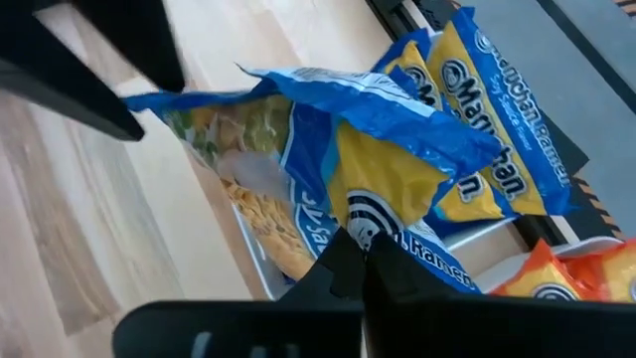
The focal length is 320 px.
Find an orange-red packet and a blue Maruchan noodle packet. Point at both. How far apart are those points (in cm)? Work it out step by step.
Orange-red packet: pixel (544, 281), depth: about 19.2 cm
Blue Maruchan noodle packet: pixel (484, 89), depth: about 19.2 cm
Difference in the image plane: about 12.2 cm
Depth difference = 19.2 - 19.2 = 0.0 cm
Straight-line distance = sqrt(difference in the image plane^2 + depth difference^2) = sqrt(12.2^2 + 0.0^2) = 12.2 cm
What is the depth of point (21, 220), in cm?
25.3
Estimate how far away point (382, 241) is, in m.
0.087
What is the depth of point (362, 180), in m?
0.087
